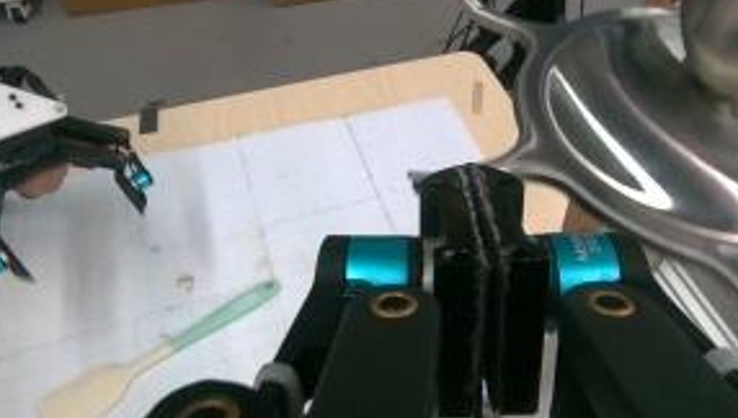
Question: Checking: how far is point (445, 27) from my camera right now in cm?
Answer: 186.9 centimetres

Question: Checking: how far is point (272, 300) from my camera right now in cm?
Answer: 52.6 centimetres

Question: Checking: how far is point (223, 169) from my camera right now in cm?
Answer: 62.6 centimetres

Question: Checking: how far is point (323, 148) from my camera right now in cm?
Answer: 64.4 centimetres

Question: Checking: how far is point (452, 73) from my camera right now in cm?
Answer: 75.0 centimetres

